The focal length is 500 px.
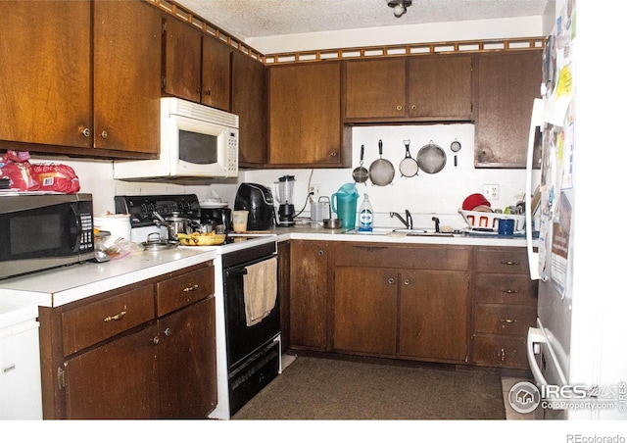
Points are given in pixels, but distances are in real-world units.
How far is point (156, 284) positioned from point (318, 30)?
2.59 m

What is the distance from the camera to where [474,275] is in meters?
3.08

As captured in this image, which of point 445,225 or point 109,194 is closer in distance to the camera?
point 109,194

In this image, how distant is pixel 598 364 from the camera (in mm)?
1175

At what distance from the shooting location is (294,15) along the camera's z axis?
11.4ft

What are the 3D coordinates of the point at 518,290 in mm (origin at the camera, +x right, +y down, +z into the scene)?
(1230, 414, 3010)

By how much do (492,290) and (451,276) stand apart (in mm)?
254

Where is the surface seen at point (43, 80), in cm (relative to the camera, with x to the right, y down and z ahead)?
(-97, -51, 181)

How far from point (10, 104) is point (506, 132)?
2.83 metres

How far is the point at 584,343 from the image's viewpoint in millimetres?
1184

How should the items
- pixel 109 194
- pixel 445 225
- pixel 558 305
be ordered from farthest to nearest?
pixel 445 225, pixel 109 194, pixel 558 305

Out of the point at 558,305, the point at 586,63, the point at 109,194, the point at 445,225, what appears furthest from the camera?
the point at 445,225

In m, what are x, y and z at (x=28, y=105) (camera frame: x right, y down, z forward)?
(-0.99, -0.41, 1.75)

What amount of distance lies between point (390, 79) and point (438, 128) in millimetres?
519

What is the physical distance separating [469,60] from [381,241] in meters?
1.37

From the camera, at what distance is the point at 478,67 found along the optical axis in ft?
11.0

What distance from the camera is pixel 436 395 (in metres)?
2.81

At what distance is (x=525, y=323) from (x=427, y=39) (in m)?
2.07

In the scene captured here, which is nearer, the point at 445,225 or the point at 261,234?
the point at 261,234

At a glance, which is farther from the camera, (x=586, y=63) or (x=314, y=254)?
(x=314, y=254)

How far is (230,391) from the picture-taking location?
8.19 ft

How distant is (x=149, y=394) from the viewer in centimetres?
196

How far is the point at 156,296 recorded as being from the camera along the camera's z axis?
6.52 feet
